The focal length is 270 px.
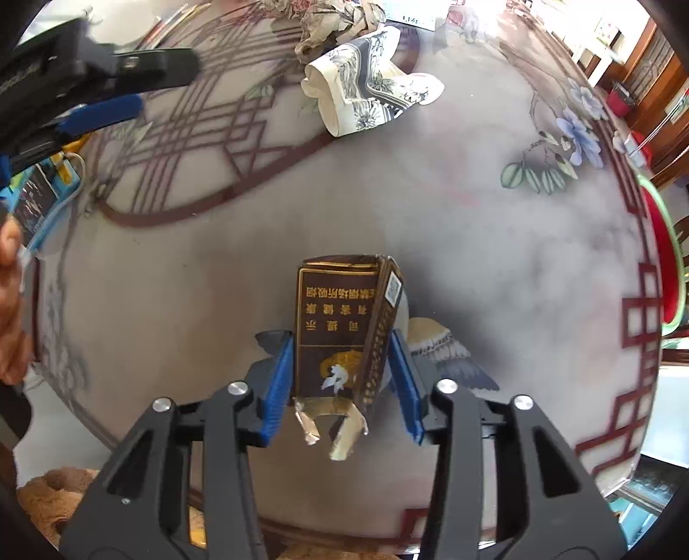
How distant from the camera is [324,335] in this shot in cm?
11.4

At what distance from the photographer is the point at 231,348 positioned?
5.40 inches

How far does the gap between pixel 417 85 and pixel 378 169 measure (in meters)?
0.06

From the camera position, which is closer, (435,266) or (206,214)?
(435,266)

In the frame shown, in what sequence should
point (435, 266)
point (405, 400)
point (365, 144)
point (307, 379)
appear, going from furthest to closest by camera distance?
point (365, 144)
point (435, 266)
point (307, 379)
point (405, 400)

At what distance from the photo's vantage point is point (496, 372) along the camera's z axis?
116 mm

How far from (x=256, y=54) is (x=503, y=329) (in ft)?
1.05

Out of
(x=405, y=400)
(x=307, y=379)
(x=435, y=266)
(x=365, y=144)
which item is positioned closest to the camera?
(x=405, y=400)

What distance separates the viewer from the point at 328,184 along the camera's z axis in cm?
15.0

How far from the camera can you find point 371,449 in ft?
0.38

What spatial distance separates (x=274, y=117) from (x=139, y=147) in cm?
16.3

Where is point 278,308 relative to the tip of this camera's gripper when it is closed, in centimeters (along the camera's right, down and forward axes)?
(-3.5, -1.6, 0.9)

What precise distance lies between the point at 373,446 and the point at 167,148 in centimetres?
27.4

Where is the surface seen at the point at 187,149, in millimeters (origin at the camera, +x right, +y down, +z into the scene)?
(-128, -100, 176)

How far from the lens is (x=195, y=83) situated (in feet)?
0.66

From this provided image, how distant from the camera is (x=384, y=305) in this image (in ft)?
0.37

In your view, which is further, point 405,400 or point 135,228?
point 135,228

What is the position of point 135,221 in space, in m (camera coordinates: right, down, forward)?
(-0.173, -0.041, 0.169)

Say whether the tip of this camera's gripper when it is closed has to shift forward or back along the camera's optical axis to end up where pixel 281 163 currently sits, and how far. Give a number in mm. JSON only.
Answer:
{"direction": "forward", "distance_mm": 29}

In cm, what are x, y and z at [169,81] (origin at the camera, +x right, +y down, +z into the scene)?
(-6.9, -7.5, 6.8)

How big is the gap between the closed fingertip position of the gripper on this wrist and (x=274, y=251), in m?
0.06

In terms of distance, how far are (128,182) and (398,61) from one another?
27.1 centimetres

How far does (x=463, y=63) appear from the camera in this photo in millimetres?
163

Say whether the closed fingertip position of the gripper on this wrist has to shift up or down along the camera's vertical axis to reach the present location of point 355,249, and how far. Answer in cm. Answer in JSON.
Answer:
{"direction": "up", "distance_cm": 4.7}

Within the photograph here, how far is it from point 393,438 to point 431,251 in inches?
4.00

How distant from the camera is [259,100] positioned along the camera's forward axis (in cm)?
17.6

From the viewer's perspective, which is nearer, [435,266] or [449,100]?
[435,266]
